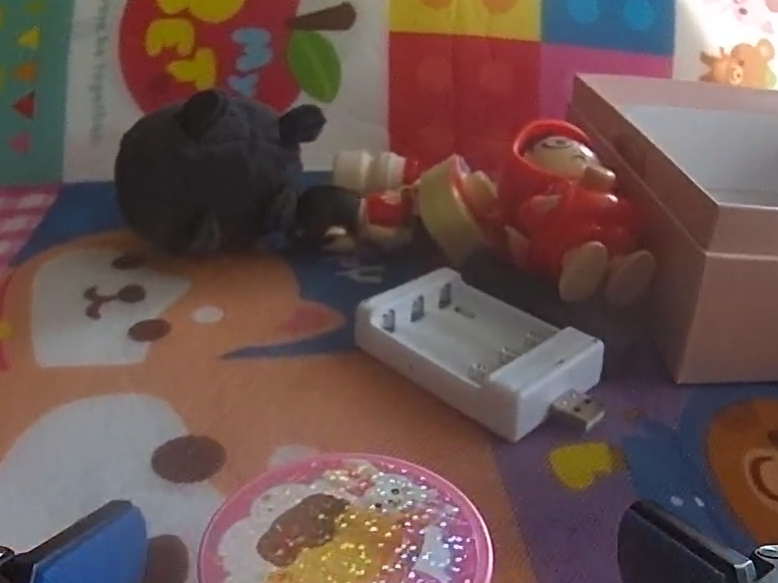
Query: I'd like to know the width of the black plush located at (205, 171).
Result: 8.0cm
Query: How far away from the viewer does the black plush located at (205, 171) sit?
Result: 30.2cm
